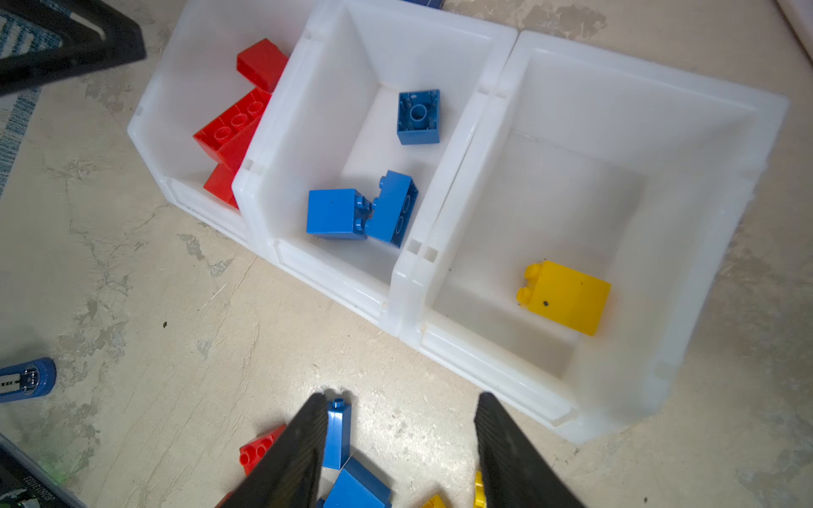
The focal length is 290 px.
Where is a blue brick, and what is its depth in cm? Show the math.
Location: (394, 205)
Edges: (381, 240), (403, 175)
Size in pixels = sqrt((403 - 381)**2 + (240 - 175)**2) = 69 px
True size ~ 4.7 cm
Distance = focal length * true size / size in pixels = 290 * 4.7 / 69 = 19.8 cm
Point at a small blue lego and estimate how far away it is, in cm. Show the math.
Location: (419, 104)
Edges: (397, 117), (438, 117)
Size in pixels = 438 - 397 = 41 px
True size ~ 3.2 cm
Distance = focal length * true size / size in pixels = 290 * 3.2 / 41 = 22.6 cm
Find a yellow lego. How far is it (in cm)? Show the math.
Location: (563, 295)
Edges: (553, 320), (572, 269)
Size in pixels = sqrt((572 - 553)**2 + (320 - 269)**2) = 54 px
True size ~ 3.1 cm
Distance = focal length * true size / size in pixels = 290 * 3.1 / 54 = 16.6 cm
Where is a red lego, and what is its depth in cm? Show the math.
Location: (261, 62)
Edges: (249, 80), (277, 47)
Size in pixels = sqrt((277 - 249)**2 + (80 - 47)**2) = 43 px
True size ~ 3.5 cm
Distance = focal length * true size / size in pixels = 290 * 3.5 / 43 = 23.6 cm
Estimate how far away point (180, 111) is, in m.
0.234
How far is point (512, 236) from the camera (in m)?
0.215
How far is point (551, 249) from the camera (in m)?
0.208
